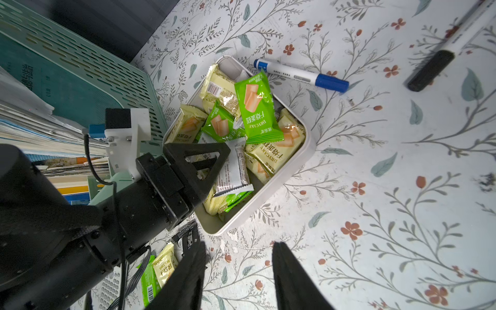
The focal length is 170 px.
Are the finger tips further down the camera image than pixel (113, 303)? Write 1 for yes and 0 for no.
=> 0
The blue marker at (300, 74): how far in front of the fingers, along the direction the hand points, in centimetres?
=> 20.1 centimetres
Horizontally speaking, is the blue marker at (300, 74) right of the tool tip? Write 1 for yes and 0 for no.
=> 1
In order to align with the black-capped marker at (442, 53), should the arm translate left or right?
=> right
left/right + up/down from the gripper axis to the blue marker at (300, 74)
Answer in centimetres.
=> 8.1 centimetres right and 7.0 centimetres up
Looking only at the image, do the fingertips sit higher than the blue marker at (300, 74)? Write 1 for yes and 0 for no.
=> 0
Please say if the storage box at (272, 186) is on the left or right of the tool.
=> right
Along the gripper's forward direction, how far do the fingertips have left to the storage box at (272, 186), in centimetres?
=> 11.4 centimetres
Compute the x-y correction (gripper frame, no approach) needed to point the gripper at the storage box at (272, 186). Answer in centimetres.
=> 3.8 centimetres right and 4.5 centimetres down
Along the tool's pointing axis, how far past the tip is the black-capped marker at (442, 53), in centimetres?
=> 13.5 centimetres
